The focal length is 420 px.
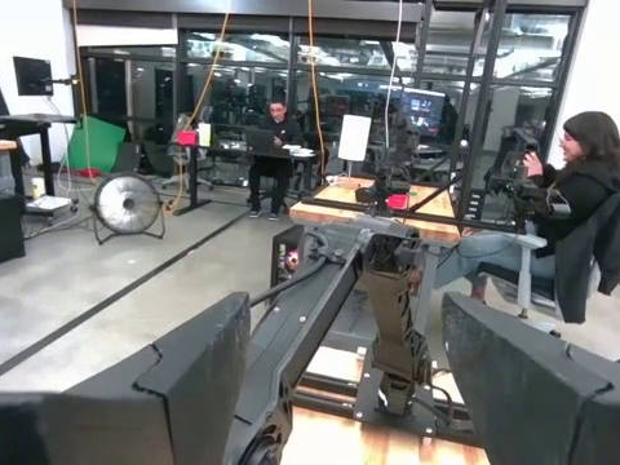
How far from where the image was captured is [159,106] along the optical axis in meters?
4.976

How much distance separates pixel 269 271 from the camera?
132.66 inches

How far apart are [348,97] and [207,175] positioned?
2215 millimetres

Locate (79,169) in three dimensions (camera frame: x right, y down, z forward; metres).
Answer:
(-2.761, -0.749, 4.986)

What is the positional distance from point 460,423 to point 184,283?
2.661m

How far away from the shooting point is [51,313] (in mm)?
2508

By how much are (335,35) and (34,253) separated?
11.597 ft

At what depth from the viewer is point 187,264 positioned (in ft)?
11.141

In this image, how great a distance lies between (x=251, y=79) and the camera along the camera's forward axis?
15.507 feet

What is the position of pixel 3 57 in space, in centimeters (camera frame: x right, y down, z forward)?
(-308.9, -176.2, 418.1)

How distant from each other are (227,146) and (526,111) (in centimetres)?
308.9

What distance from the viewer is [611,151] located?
183.2 centimetres

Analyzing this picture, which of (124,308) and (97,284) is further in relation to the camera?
(97,284)

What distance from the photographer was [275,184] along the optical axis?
4.714 meters

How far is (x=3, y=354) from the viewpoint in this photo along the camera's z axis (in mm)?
2089

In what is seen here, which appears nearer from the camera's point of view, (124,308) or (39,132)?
(124,308)

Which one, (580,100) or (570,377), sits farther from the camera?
(580,100)
